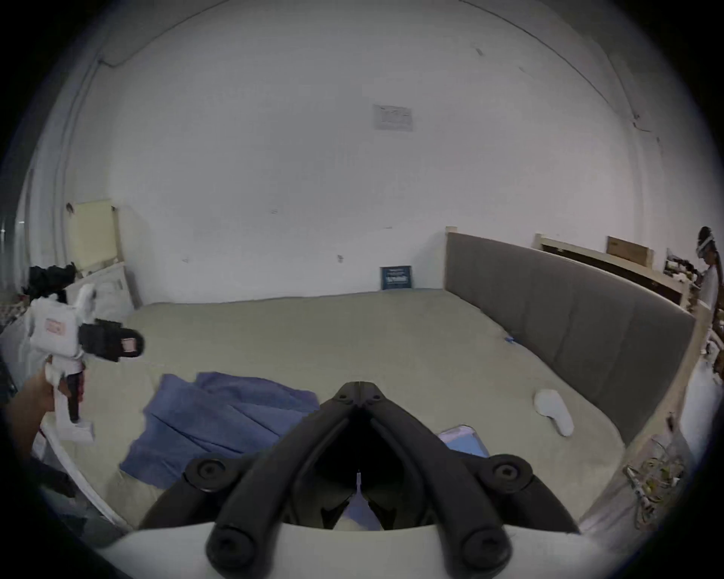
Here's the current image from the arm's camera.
The picture puts the shirt at column 218, row 423 at a depth of 34.5 cm.
distance from the surface at column 180, row 287 to the shirt at column 218, row 423 is roughly 119.1 cm
The surface at column 361, row 354 has a depth from the camera of 61.3 cm.
Out of the surface at column 180, row 287 and the surface at column 285, row 314, the one further from the camera is the surface at column 180, row 287.
